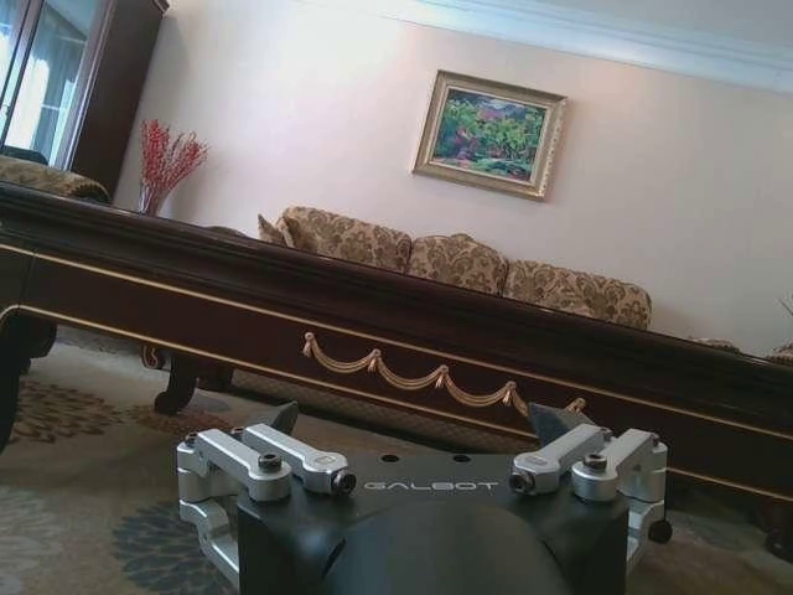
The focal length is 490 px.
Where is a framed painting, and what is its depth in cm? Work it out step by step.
Location: (490, 132)
Edges: (425, 120), (556, 149)
Size in the image = sqrt((556 - 425)^2 + (149 - 120)^2) = 134 px
True size: about 80.0 cm
Distance = focal length * true size / size in the image = 490 * 80.0 / 134 = 292.5 cm
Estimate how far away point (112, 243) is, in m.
0.81
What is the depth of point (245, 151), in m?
3.00
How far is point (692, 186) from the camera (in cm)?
283.1
